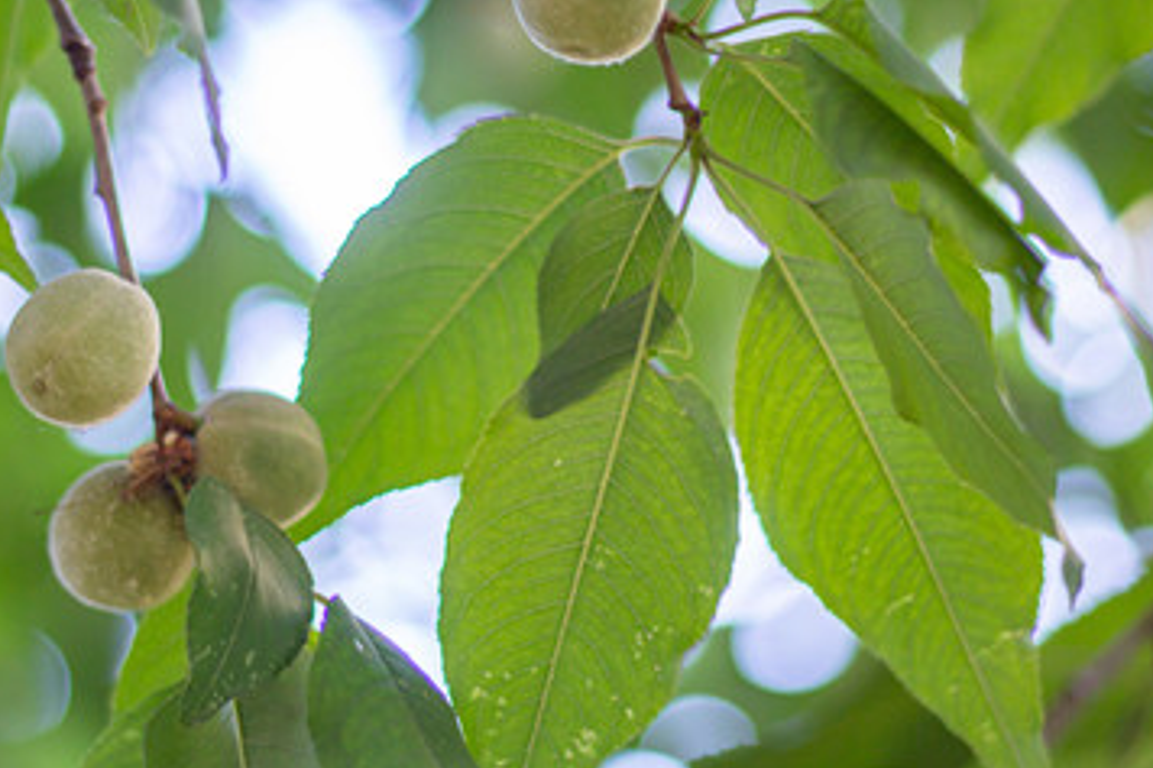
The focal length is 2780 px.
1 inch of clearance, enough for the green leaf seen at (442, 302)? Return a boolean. False
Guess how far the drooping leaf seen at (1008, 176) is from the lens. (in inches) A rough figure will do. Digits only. 17
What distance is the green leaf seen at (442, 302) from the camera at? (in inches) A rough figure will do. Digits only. 22
